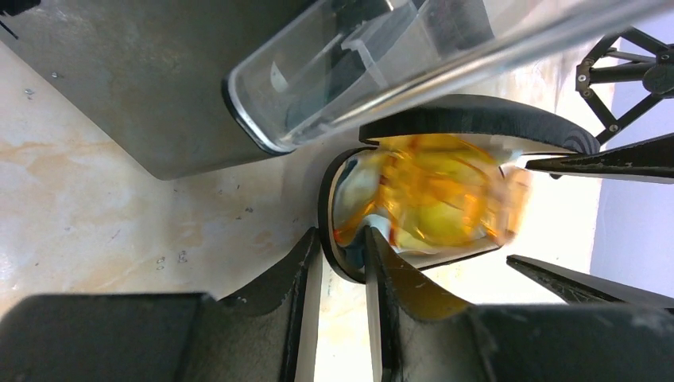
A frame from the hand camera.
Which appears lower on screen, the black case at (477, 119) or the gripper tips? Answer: the gripper tips
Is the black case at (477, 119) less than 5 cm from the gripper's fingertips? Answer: no
